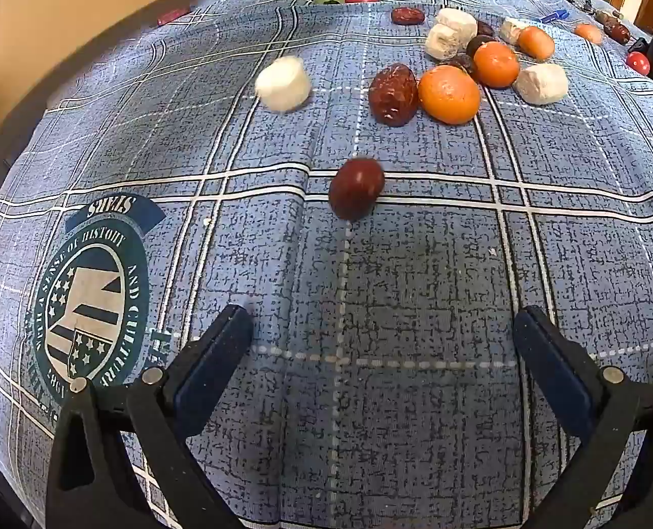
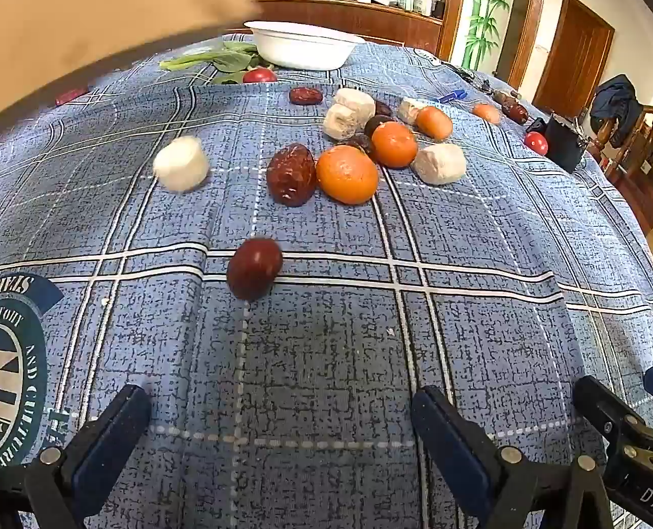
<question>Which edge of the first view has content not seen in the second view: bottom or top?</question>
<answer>bottom</answer>
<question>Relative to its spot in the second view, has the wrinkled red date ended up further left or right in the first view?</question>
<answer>right</answer>
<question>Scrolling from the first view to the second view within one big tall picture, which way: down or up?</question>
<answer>up</answer>
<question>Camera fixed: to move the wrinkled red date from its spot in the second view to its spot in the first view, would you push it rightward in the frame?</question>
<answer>yes</answer>
